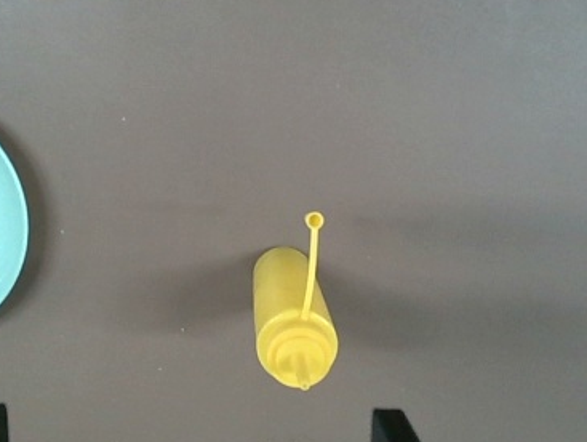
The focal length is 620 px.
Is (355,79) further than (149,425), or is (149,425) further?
(149,425)

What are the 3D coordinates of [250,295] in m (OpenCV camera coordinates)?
(-0.036, 0.060, 0.502)

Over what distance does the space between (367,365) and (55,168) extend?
298mm

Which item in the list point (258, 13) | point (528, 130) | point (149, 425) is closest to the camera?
point (258, 13)

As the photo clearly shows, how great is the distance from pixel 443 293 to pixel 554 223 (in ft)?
0.336

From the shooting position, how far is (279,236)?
49.3 cm

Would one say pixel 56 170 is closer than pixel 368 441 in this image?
Yes

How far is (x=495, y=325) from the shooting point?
525mm

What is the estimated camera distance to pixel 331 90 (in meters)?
0.469

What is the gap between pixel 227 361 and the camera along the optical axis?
0.514 metres

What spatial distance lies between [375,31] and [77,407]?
38.8 centimetres

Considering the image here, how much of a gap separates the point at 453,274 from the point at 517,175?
9.2 cm

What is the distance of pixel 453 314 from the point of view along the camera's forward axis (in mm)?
520

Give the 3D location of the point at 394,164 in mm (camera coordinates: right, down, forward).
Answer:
(77, -44, 487)

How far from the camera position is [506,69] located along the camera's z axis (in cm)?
47.8

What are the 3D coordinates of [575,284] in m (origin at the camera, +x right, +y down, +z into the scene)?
(0.226, 0.050, 0.523)

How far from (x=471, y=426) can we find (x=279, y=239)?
23.2 centimetres

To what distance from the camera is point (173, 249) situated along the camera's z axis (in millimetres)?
488

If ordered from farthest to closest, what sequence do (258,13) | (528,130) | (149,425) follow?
(149,425) > (528,130) > (258,13)

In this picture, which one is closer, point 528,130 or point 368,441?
point 528,130

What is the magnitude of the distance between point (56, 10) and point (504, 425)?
49.4 cm

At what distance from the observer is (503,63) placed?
477mm

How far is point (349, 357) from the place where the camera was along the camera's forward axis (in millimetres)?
522
